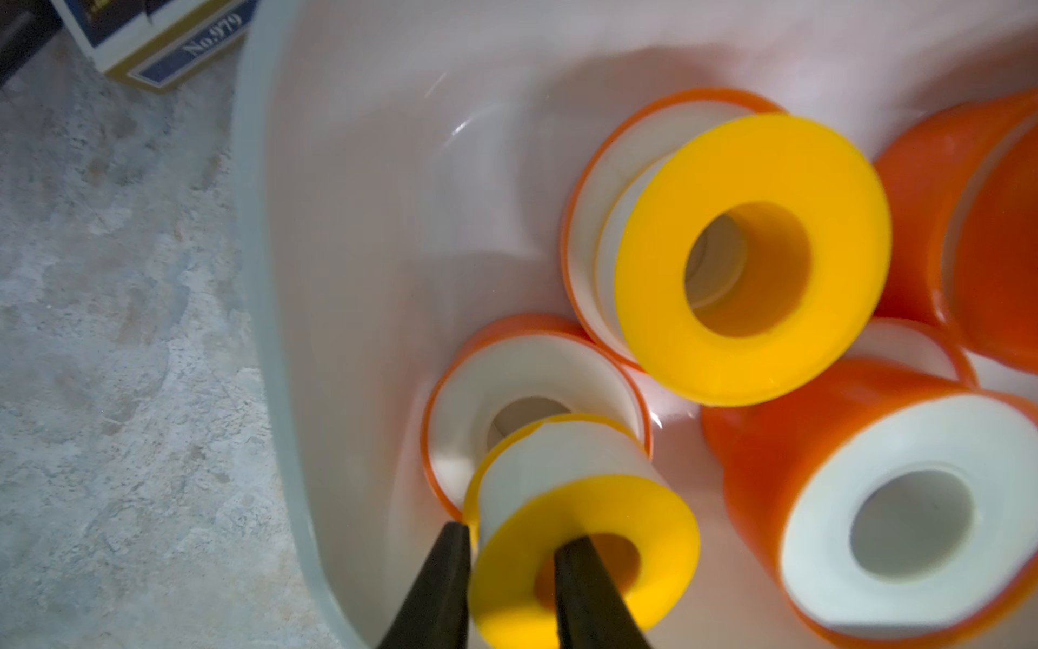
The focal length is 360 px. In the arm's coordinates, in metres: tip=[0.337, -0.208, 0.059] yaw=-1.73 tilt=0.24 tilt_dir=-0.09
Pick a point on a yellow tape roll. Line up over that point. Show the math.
Yellow tape roll: pixel (769, 170)
Where the gripper would land: (512, 536)
Offset right in the picture ≈ 0.051 m
Offset up in the picture ≈ 0.083 m
Picture right, in the arm's axes = (cos(yaw), sin(yaw)) = (cos(-1.73), sin(-1.73)) = (-0.159, -0.987)
Picture up, in the arm's axes = (-sin(yaw), cos(yaw)) = (0.987, -0.159)
Move = offset right × picture right + offset up × picture up = 0.051 × (-0.159, -0.987) + 0.083 × (0.987, -0.159) = (0.074, -0.064) m
New position = tip + move = (0.337, -0.208) + (0.074, -0.064) = (0.411, -0.272) m
Distance to move = √(0.074² + (-0.064)²) = 0.098 m
Already lined up (within 0.02 m)? 0.098 ≥ 0.02, so no
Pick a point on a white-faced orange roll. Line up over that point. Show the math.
White-faced orange roll: pixel (881, 476)
Where the gripper would land: (512, 536)
Offset right in the picture ≈ 0.089 m
Offset up in the picture ≈ 0.018 m
Picture right, in the arm's axes = (cos(yaw), sin(yaw)) = (cos(-1.73), sin(-1.73)) = (-0.159, -0.987)
Picture up, in the arm's axes = (-sin(yaw), cos(yaw)) = (0.987, -0.159)
Move = offset right × picture right + offset up × picture up = 0.089 × (-0.159, -0.987) + 0.018 × (0.987, -0.159) = (0.004, -0.091) m
New position = tip + move = (0.337, -0.208) + (0.004, -0.091) = (0.341, -0.299) m
Distance to move = √(0.004² + (-0.091)²) = 0.091 m
Already lined up (within 0.02 m)? 0.091 ≥ 0.02, so no
